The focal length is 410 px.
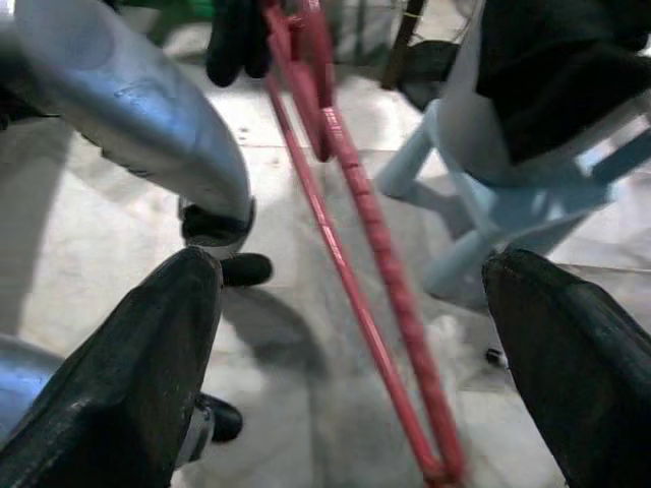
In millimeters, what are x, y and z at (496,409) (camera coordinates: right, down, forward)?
(340, 334, 807)

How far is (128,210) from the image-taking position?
889mm

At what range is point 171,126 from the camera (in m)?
0.317

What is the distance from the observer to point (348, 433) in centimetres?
74.6

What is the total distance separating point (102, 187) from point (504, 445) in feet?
3.237

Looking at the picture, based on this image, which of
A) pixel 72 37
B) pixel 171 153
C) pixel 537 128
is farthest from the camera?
pixel 537 128

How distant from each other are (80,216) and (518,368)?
968 mm

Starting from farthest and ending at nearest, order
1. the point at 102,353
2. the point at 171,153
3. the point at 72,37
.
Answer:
the point at 171,153 > the point at 72,37 > the point at 102,353

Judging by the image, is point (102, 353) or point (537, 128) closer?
point (102, 353)

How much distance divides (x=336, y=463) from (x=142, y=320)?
762 millimetres

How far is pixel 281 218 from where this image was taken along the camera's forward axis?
0.903 meters

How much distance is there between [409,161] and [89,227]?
2.260ft

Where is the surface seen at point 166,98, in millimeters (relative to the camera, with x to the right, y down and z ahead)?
(-119, -107, 310)

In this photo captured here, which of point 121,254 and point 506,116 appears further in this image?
point 121,254

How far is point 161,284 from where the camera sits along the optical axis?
0.243 feet

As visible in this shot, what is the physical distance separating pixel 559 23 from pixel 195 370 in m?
0.484

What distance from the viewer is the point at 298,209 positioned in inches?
36.11

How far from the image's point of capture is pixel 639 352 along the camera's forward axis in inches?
2.42

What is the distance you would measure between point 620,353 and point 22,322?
37.16 inches

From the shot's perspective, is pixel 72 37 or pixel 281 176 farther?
pixel 281 176

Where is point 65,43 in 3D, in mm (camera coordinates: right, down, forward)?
(-153, -116, 242)

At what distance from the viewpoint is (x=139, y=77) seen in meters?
0.289

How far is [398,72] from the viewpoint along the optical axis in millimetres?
1039
